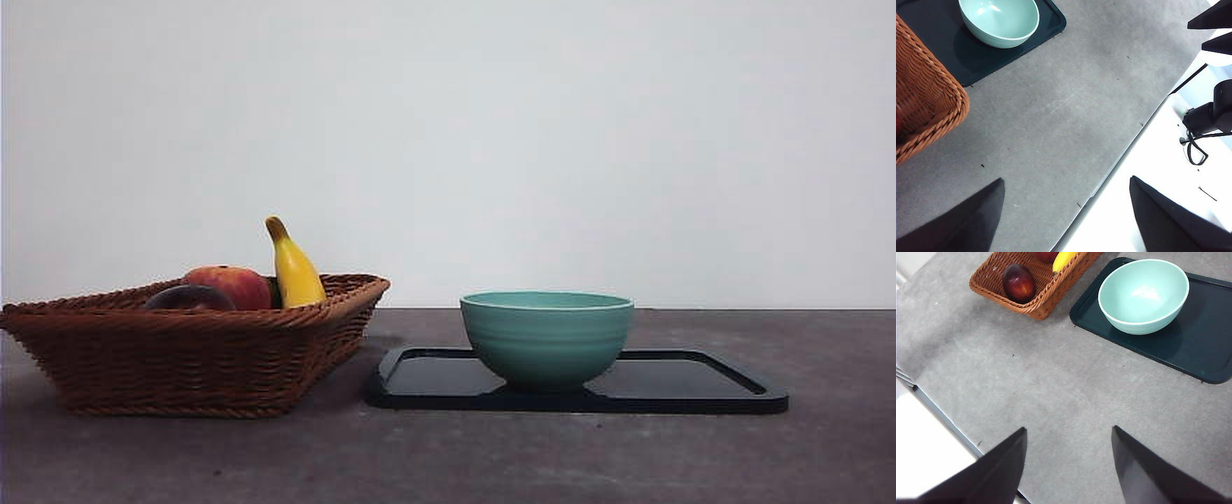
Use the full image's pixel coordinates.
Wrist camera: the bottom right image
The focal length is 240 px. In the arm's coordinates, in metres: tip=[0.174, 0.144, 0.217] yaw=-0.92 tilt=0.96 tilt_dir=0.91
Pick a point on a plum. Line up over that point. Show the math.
Plum: pixel (1018, 283)
Going straight down, the gripper lands at: (1123, 484)
Offset right in the picture ≈ -0.137 m
Offset up in the picture ≈ 0.325 m
Picture right, in the arm's axes = (cos(yaw), sin(yaw)) = (cos(-0.92), sin(-0.92)) = (0.606, -0.796)
Picture up, in the arm's axes = (-sin(yaw), cos(yaw)) = (0.796, 0.606)
Move = offset right · picture right + offset up · picture up = -0.137 · (0.606, -0.796) + 0.325 · (0.796, 0.606) = (0.176, 0.306) m
Target = tip + move = (0.174, 0.144) + (0.176, 0.306) = (0.350, 0.450) m
Length of the move = √(0.176² + 0.306²) = 0.353 m
Lined up to begin with (within 0.02 m)? 0.353 ≥ 0.02, so no
